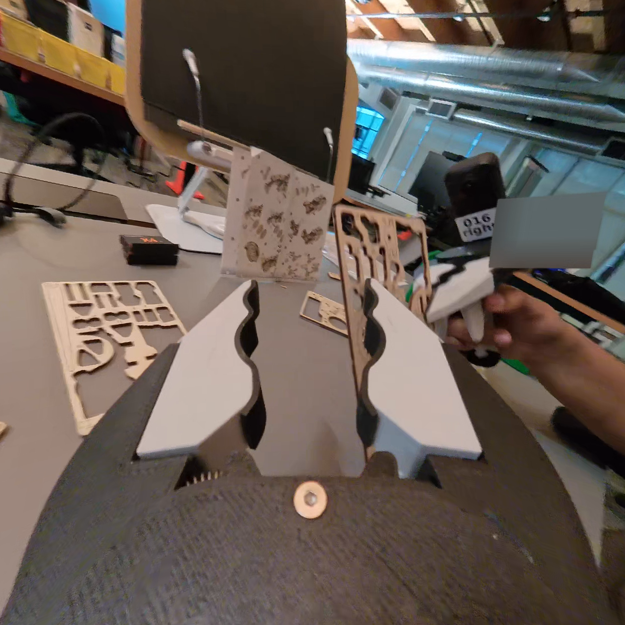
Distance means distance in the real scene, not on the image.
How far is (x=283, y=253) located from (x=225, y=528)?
0.404 metres

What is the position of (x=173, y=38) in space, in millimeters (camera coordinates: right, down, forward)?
(-145, -288, 290)

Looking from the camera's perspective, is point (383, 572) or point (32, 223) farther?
point (32, 223)

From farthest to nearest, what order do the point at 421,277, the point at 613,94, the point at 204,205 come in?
the point at 613,94 → the point at 204,205 → the point at 421,277

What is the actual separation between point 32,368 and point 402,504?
244 mm

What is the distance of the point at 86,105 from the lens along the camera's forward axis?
1.332m

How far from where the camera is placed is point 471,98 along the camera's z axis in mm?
4740

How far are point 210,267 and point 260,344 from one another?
0.526 ft

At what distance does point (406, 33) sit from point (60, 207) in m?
6.753

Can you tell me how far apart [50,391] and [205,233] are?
34.5 cm

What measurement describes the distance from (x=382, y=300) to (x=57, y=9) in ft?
9.984

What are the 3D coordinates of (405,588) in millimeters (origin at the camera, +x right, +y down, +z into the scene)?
(14, 40, 41)

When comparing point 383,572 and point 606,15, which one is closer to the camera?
point 383,572

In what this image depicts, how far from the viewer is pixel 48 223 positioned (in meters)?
0.328

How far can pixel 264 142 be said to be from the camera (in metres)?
0.376

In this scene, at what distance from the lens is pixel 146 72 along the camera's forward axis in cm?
28.2

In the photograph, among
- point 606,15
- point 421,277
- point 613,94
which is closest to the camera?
point 421,277

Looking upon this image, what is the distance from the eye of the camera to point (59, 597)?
43 mm

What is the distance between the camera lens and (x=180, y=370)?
0.269 ft

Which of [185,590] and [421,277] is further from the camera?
[421,277]

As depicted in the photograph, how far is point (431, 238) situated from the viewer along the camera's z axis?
3290 millimetres

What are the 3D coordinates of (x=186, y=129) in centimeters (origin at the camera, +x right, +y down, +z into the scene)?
(-13.9, -20.5, 31.0)

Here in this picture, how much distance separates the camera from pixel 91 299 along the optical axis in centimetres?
25.1
